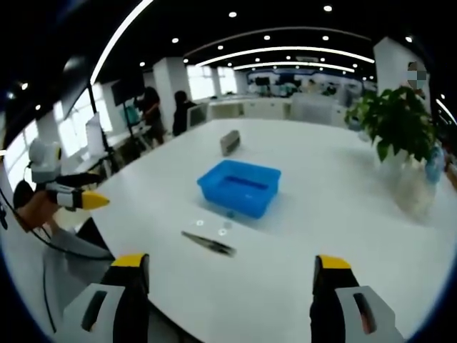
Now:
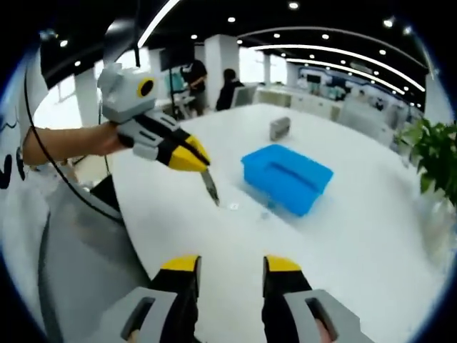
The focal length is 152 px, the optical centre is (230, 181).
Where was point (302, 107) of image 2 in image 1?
[255, 112]
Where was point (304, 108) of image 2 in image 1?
[257, 112]
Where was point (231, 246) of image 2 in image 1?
[204, 258]
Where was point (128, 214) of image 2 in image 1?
[114, 251]
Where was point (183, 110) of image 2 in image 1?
[143, 140]
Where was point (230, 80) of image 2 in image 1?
[182, 102]
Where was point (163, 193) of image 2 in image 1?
[138, 226]
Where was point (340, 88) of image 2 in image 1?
[290, 83]
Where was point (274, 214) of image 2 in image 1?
[235, 222]
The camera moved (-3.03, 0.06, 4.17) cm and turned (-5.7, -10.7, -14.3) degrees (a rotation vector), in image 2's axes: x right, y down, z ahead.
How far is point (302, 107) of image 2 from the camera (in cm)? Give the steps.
Same point in image 1: (255, 112)
Lens distortion: too large to triangulate
Depth ≈ 221.7 cm
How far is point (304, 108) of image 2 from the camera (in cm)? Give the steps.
Same point in image 1: (257, 112)
Lens distortion: too large to triangulate
Depth ≈ 218.8 cm
